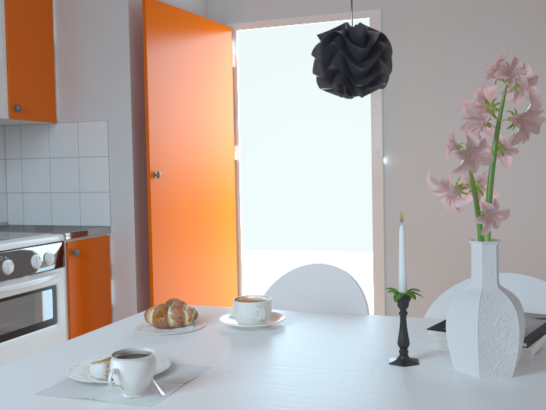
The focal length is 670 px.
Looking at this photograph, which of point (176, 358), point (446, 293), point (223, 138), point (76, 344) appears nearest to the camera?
point (176, 358)

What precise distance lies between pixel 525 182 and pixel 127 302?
2.24m

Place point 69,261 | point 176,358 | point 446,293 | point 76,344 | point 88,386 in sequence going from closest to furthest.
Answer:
point 88,386, point 176,358, point 76,344, point 446,293, point 69,261

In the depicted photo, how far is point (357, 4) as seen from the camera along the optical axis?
3925 millimetres

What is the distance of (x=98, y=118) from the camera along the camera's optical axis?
11.6ft

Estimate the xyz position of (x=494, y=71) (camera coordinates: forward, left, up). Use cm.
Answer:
(118, -40, 24)

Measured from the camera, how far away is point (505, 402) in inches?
41.7

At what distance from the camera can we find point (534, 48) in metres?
3.59

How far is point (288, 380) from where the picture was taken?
47.3 inches

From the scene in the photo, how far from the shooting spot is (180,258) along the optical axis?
367 cm

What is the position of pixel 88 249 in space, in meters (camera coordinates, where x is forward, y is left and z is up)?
(3.36, 0.92, -0.22)

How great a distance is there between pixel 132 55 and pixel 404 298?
2.58m

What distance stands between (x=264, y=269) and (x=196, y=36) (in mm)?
11355

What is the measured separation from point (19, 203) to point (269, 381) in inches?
115

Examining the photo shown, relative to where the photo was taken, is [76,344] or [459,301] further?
[76,344]

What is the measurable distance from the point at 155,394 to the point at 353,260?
15.0 metres

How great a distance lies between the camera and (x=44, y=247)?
306 centimetres

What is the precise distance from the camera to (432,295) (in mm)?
3868

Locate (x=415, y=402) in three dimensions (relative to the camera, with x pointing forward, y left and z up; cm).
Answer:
(108, -23, -32)

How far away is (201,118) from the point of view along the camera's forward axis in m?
3.85

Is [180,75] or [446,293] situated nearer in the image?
[446,293]

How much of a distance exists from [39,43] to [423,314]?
2.58 m
